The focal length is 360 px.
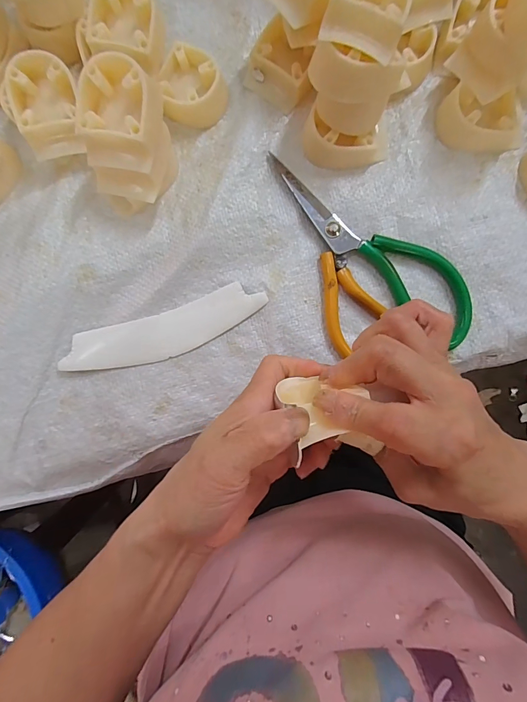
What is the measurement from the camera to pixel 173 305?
0.277 meters

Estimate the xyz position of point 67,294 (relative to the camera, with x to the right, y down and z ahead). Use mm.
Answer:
(-146, -42, 269)

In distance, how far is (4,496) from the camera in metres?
0.271

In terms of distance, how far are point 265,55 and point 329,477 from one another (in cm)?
35.3

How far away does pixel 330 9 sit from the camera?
0.690 feet

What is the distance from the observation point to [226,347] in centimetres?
27.3

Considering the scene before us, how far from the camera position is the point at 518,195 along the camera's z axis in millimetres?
275

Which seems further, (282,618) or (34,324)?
(34,324)

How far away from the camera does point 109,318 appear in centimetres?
27.7

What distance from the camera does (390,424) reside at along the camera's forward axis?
0.152 meters

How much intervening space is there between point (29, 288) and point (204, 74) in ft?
0.666

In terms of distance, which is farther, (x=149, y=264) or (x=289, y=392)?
(x=149, y=264)

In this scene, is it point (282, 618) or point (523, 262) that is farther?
point (523, 262)

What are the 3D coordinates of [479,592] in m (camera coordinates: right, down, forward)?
(0.151, 0.169, 0.253)

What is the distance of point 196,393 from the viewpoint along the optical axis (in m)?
0.273

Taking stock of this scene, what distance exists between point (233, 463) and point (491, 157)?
0.968 feet

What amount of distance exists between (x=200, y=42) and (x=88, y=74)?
11.5 cm

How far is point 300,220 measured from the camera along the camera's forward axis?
277mm

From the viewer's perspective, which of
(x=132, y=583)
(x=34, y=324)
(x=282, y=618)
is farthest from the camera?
(x=34, y=324)

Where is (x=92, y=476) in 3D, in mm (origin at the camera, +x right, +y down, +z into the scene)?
(-132, 97, 280)

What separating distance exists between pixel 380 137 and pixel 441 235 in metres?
0.089

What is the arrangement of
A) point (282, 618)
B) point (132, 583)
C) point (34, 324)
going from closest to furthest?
point (132, 583) → point (282, 618) → point (34, 324)

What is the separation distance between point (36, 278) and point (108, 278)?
50mm
